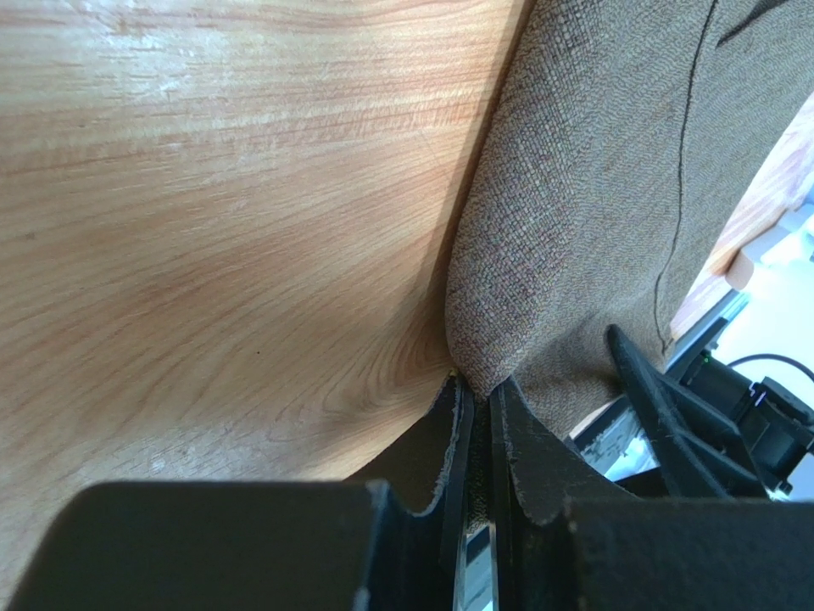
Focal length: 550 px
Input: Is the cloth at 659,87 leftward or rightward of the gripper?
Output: From what I can see, right.
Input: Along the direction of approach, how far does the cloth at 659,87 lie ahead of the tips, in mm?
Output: Roughly 69 mm ahead of the tips.
